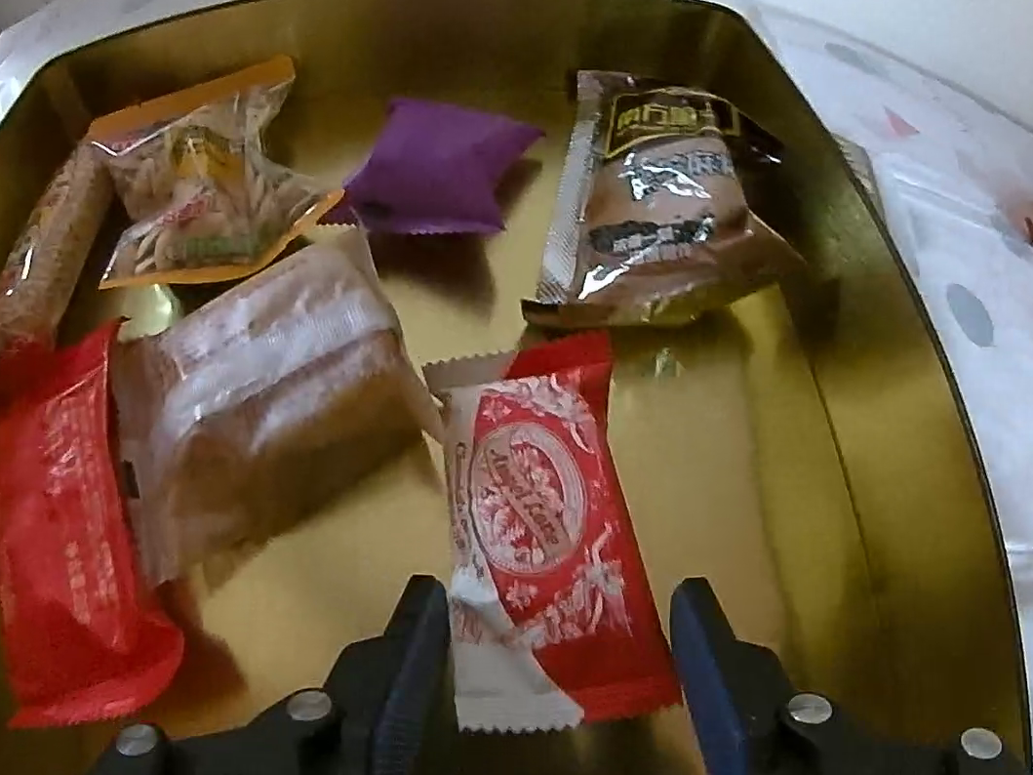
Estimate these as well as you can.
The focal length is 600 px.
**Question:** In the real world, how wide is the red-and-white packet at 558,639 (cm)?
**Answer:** approximately 3.9 centimetres

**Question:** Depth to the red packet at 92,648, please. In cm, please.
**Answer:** approximately 9.9 centimetres

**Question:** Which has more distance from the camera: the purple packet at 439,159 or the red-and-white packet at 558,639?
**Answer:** the purple packet

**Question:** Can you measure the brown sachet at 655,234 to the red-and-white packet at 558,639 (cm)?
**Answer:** approximately 10.9 centimetres

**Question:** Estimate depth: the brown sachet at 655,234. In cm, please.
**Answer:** approximately 16.0 centimetres

